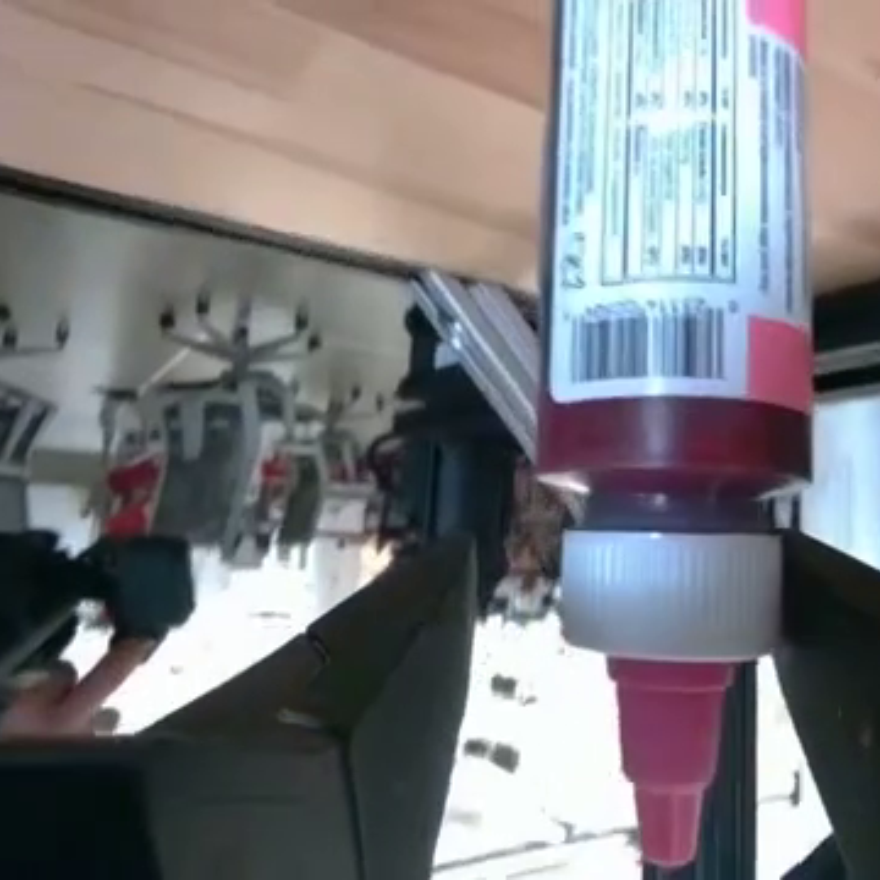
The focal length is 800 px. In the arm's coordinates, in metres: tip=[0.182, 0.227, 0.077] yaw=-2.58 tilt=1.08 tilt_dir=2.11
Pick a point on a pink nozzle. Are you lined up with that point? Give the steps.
Pink nozzle: pixel (663, 734)
Where the gripper would land if lowered vertically: (655, 3)
Error right in the picture ≈ 0.003 m
Error up in the picture ≈ 0.017 m (measured parallel to the ground, though from here the point appears below the landing spot)
Picture right, in the arm's axes = (cos(yaw), sin(yaw)) = (cos(-2.58), sin(-2.58)) = (-0.846, -0.533)
Picture up, in the arm's axes = (-sin(yaw), cos(yaw)) = (0.533, -0.846)
Move = error right × picture right + error up × picture up = 0.003 × (-0.846, -0.533) + 0.017 × (0.533, -0.846) = (0.007, -0.016) m
New position = tip + move = (0.182, 0.227) + (0.007, -0.016) = (0.189, 0.211) m
Distance to move = √(0.007² + (-0.016)²) = 0.017 m
Lined up (within 0.02 m)? 0.017 < 0.02, so yes
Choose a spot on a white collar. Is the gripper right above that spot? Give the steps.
White collar: pixel (668, 585)
Where the gripper would land if lowered vertically: (655, 3)
Error right in the picture ≈ 0.002 m
Error up in the picture ≈ 0.021 m (measured parallel to the ground, though from here the point appears below the landing spot)
Picture right, in the arm's axes = (cos(yaw), sin(yaw)) = (cos(-2.58), sin(-2.58)) = (-0.846, -0.533)
Picture up, in the arm's axes = (-sin(yaw), cos(yaw)) = (0.533, -0.846)
Move = error right × picture right + error up × picture up = 0.002 × (-0.846, -0.533) + 0.021 × (0.533, -0.846) = (0.010, -0.019) m
New position = tip + move = (0.182, 0.227) + (0.010, -0.019) = (0.192, 0.208) m
Distance to move = √(0.010² + (-0.019)²) = 0.021 m
Lined up (within 0.02 m)? 0.021 ≥ 0.02, so no
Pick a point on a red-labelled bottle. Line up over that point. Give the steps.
Red-labelled bottle: pixel (668, 294)
Where the gripper would land if lowered vertically: (655, 3)
Error right in the picture ≈ 0.000 m
Error up in the picture ≈ 0.026 m (measured parallel to the ground, though from here the point appears below the landing spot)
Picture right, in the arm's axes = (cos(yaw), sin(yaw)) = (cos(-2.58), sin(-2.58)) = (-0.846, -0.533)
Picture up, in the arm's axes = (-sin(yaw), cos(yaw)) = (0.533, -0.846)
Move = error right × picture right + error up × picture up = 0.000 × (-0.846, -0.533) + 0.026 × (0.533, -0.846) = (0.014, -0.022) m
New position = tip + move = (0.182, 0.227) + (0.014, -0.022) = (0.196, 0.205) m
Distance to move = √(0.014² + (-0.022)²) = 0.026 m
Lined up before moving (within 0.02 m)? 0.026 ≥ 0.02, so no
